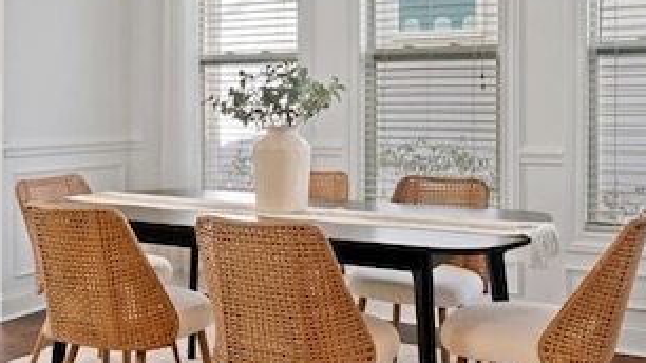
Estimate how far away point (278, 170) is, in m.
3.234
